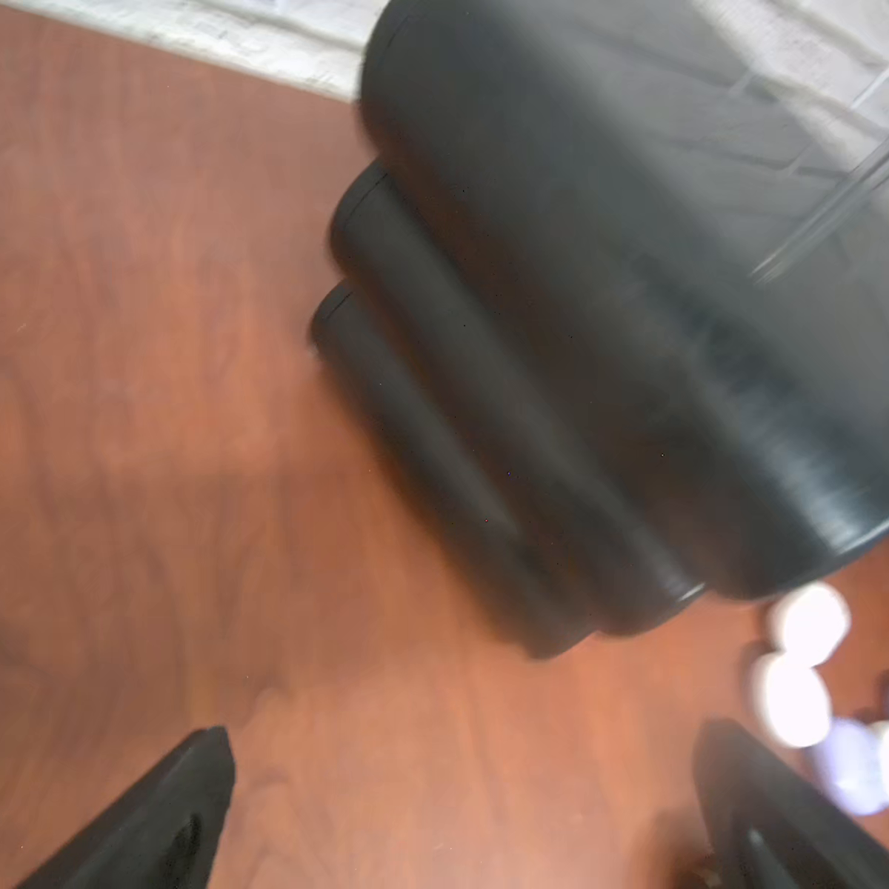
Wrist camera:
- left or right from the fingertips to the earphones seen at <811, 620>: Right
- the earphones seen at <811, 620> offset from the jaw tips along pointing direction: 18.4cm
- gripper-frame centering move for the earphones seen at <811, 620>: Right by 22.6cm, down by 15.1cm
